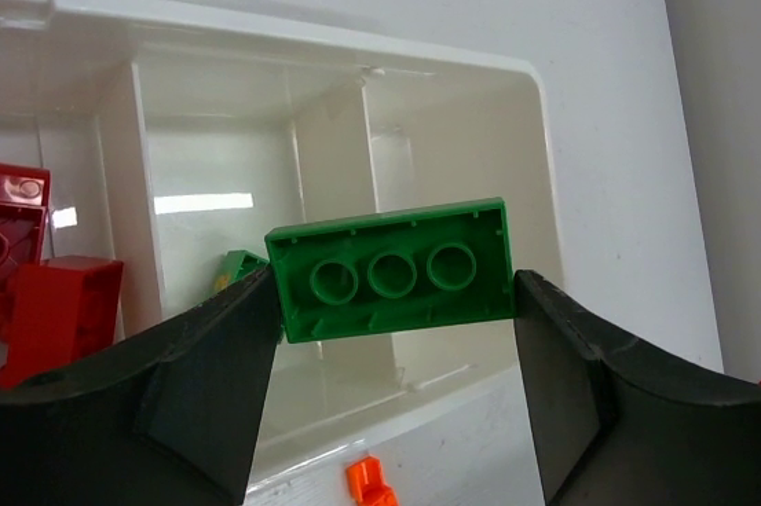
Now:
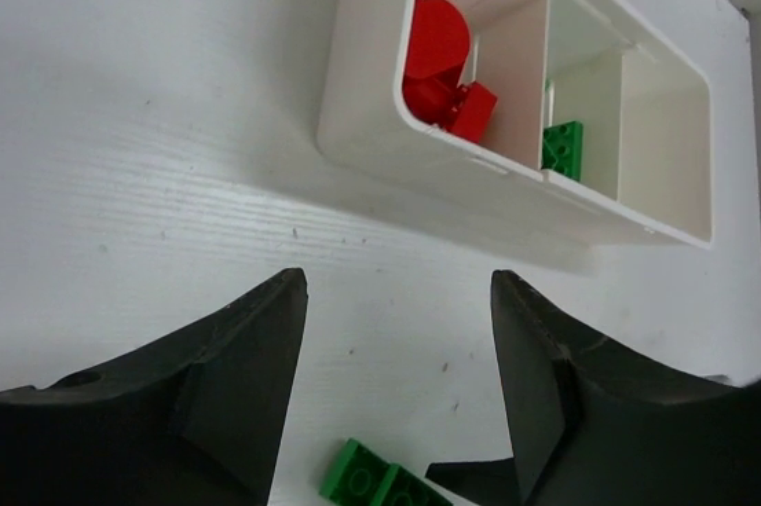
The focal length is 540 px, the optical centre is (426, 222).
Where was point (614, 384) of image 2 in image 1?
on the gripper
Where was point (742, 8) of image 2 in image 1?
out of view
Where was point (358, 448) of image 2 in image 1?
out of view
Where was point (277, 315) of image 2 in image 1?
on the gripper
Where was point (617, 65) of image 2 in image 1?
[354, 106]
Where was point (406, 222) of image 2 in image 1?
out of view
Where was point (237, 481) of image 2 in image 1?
on the gripper
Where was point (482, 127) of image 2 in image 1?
[81, 344]
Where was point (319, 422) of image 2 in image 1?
out of view
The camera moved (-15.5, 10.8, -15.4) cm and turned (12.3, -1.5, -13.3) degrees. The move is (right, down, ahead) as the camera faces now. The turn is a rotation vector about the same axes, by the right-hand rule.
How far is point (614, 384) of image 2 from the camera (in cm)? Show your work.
In image 1: it moves with the camera, so can't triangulate
Depth ≈ 7.0 cm
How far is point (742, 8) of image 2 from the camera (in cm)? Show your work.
In image 1: out of view, so can't triangulate
Depth ≈ 79.7 cm
